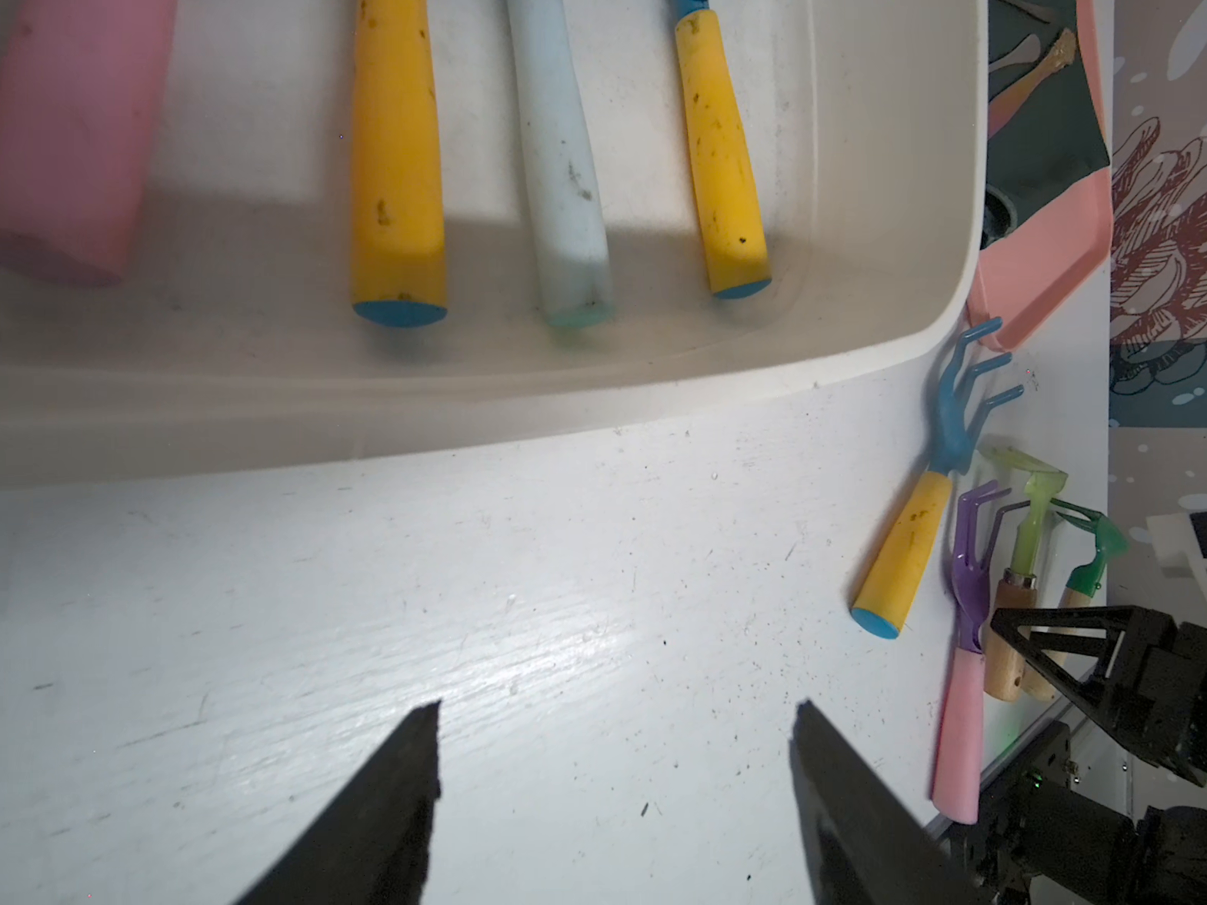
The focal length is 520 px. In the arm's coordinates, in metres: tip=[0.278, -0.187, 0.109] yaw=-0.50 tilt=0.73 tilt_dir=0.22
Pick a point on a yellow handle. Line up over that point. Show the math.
Yellow handle: pixel (888, 592)
Where the gripper would land: (456, 590)
Gap right in the image ≈ 0.229 m
Gap up in the image ≈ -0.034 m
Image right, in the arm's axes = (cos(yaw), sin(yaw)) = (cos(-0.50), sin(-0.50)) = (0.878, -0.479)
Image up, in the arm's axes = (-sin(yaw), cos(yaw)) = (0.479, 0.878)
Move = gap right × image right + gap up × image up = 0.229 × (0.878, -0.479) + (-0.034) × (0.479, 0.878) = (0.185, -0.140) m
New position = tip + move = (0.278, -0.187) + (0.185, -0.140) = (0.463, -0.327) m
Length of the move = √(0.185² + (-0.140)²) = 0.232 m
Lined up before the move (within 0.02 m)? 0.232 ≥ 0.02, so no
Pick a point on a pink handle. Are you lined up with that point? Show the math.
Pink handle: pixel (959, 743)
Where the gripper would land: (456, 590)
Gap right in the image ≈ 0.329 m
Gap up in the image ≈ -0.147 m
Image right, in the arm's axes = (cos(yaw), sin(yaw)) = (cos(-0.50), sin(-0.50)) = (0.878, -0.479)
Image up, in the arm's axes = (-sin(yaw), cos(yaw)) = (0.479, 0.878)
Move = gap right × image right + gap up × image up = 0.329 × (0.878, -0.479) + (-0.147) × (0.479, 0.878) = (0.218, -0.287) m
New position = tip + move = (0.278, -0.187) + (0.218, -0.287) = (0.496, -0.474) m
Length of the move = √(0.218² + (-0.287)²) = 0.360 m
Lined up (within 0.02 m)? 0.360 ≥ 0.02, so no
